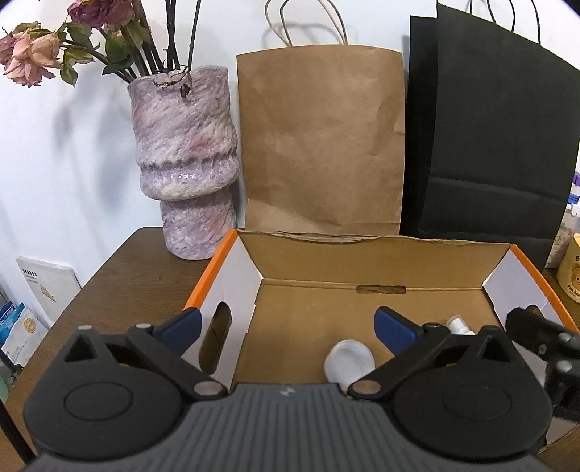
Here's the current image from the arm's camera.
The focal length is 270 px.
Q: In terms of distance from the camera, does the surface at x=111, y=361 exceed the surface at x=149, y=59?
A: No
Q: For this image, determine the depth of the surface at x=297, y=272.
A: Around 0.300 m.
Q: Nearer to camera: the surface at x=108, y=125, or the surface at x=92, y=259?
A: The surface at x=108, y=125 is closer.
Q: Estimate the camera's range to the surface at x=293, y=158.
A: Close to 0.317 m.
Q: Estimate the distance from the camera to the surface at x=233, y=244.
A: I'd estimate 0.264 m.
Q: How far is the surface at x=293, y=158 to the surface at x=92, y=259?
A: About 0.569 m, straight-line.
